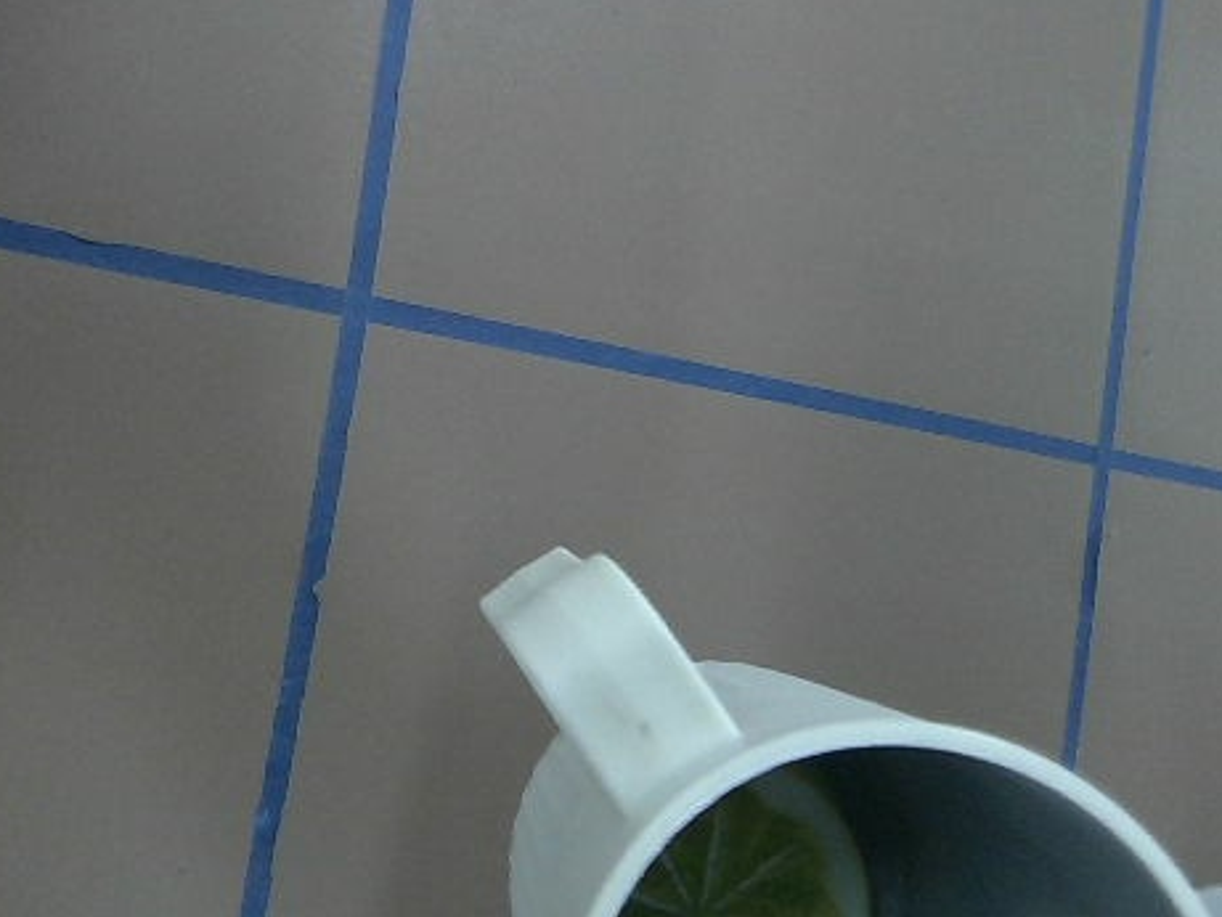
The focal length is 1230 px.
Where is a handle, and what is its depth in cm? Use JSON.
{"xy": [595, 647], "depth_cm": 18.7}
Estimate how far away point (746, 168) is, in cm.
52.2
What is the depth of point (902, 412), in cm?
55.6
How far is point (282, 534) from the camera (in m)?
0.44
